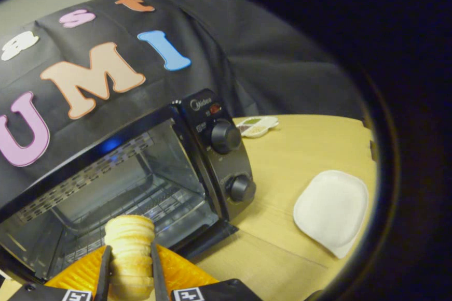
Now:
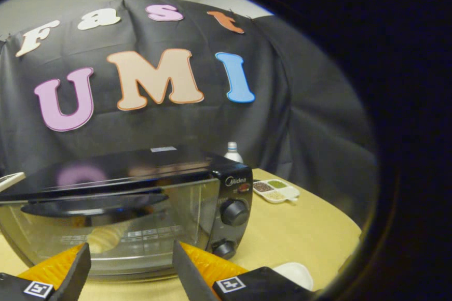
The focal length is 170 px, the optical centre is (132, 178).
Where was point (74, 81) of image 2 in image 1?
[19, 111]
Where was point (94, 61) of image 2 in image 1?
[30, 85]
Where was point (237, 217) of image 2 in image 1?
[228, 137]
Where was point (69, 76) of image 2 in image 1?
[13, 108]
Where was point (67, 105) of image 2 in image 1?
[23, 137]
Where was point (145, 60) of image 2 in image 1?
[76, 65]
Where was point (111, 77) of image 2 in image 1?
[52, 93]
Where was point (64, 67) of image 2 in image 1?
[4, 101]
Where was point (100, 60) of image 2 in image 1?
[36, 81]
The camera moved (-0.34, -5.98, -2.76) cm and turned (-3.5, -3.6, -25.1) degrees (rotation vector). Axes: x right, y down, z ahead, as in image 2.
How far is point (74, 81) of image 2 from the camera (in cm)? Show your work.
Same point in image 1: (19, 111)
Lens distortion: too large to triangulate
Depth by eye ~ 59.9 cm
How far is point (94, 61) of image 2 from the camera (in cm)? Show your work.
Same point in image 1: (30, 85)
Lens distortion: too large to triangulate
Depth by eye ~ 55.7 cm
